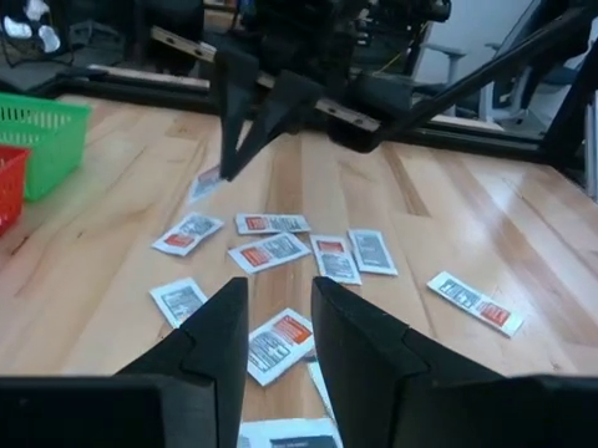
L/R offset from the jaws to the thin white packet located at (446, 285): 14.4 centimetres to the right
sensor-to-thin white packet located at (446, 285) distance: 30.9 centimetres
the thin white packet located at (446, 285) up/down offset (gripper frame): 9.2 centimetres down
